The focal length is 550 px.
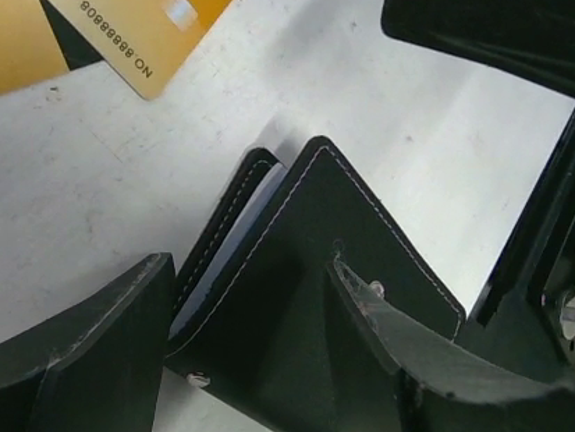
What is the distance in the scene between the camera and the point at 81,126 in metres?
0.136

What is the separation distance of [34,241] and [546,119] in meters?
0.285

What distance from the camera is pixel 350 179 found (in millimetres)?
173

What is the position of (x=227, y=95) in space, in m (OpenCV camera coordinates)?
(-0.018, -0.037, 0.166)

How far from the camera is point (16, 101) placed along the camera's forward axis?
125 millimetres

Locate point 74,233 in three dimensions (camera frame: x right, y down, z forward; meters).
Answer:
(-0.054, 0.004, 0.136)

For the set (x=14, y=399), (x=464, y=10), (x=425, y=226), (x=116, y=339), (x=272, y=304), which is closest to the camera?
(x=14, y=399)

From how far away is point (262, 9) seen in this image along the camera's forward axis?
0.173m

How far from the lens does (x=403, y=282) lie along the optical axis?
0.192 meters

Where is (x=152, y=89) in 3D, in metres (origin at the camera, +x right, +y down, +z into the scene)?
(-0.037, -0.034, 0.148)

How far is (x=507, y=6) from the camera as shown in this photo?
118 millimetres

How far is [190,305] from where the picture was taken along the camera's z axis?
0.482 feet

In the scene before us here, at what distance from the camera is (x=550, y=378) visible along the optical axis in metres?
0.324

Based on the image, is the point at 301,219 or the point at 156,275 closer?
the point at 156,275

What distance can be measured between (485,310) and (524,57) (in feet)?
0.604

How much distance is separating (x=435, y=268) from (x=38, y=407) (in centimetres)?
20.2

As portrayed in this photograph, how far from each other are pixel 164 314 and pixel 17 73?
0.224ft

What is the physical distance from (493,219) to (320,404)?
151 millimetres

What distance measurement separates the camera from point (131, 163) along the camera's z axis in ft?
0.476

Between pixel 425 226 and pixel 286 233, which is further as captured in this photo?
pixel 425 226

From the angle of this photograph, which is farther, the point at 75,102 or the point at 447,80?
the point at 447,80

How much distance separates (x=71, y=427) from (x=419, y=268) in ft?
0.471

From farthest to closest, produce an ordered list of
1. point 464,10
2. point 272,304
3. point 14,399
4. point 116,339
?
point 272,304, point 464,10, point 116,339, point 14,399
